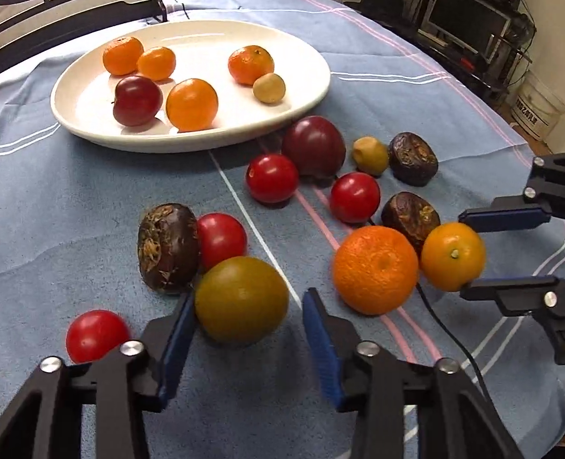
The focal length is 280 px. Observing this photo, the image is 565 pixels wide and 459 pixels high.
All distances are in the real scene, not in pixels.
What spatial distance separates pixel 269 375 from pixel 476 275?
0.360 feet

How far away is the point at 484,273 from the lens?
16.7 cm

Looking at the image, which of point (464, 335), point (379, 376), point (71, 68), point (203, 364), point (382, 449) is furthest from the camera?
point (71, 68)

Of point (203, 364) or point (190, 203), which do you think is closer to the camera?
point (203, 364)

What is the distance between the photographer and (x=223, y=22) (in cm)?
27.4

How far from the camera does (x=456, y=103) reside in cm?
31.4

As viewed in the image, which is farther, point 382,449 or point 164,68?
point 164,68

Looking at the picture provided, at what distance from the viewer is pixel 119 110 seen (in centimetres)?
15.7

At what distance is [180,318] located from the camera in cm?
9.3

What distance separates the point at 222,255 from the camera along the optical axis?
126mm

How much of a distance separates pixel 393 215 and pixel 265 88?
5.41 inches

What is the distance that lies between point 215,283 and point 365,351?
60 millimetres

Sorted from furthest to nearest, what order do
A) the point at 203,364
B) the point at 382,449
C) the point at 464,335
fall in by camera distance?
the point at 464,335 > the point at 203,364 > the point at 382,449

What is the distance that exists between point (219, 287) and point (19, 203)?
16.9 cm

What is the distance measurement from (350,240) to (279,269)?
0.040 meters

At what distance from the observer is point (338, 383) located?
0.227 feet

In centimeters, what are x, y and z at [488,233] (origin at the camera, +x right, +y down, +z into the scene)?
(17.5, 0.4, 19.0)

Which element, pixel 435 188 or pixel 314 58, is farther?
pixel 314 58

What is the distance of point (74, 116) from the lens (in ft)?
0.538

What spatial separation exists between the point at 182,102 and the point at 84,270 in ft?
0.393

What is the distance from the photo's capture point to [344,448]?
9.8 centimetres

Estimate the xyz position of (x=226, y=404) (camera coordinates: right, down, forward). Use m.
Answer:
(-0.022, 0.077, 0.104)

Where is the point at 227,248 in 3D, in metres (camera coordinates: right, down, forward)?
(-0.025, 0.009, 0.127)
